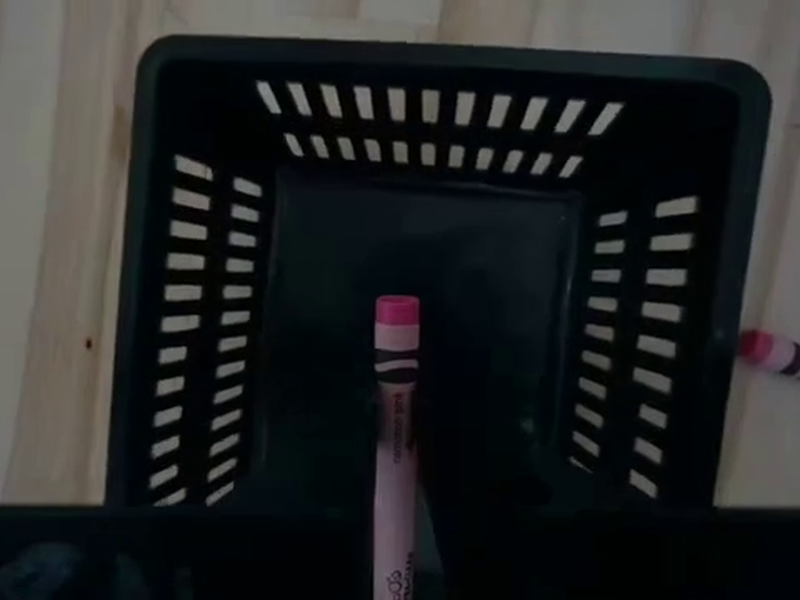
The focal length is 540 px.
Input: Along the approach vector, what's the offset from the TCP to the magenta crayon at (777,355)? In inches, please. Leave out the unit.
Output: 1.1
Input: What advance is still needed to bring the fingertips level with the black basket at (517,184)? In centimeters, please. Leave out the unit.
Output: 4.8
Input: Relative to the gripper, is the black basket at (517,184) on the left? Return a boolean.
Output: false
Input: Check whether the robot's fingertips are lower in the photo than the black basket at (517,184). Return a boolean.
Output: true
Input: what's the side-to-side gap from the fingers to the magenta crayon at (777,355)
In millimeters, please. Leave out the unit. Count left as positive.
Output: -97
